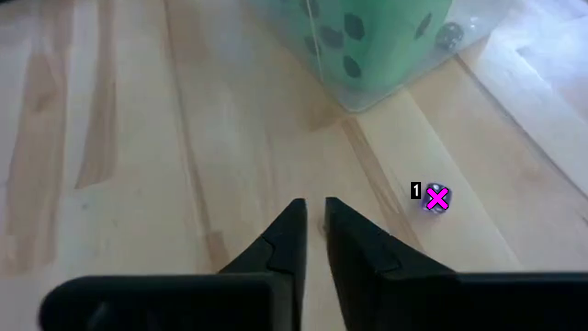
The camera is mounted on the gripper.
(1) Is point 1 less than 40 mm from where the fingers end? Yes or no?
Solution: no
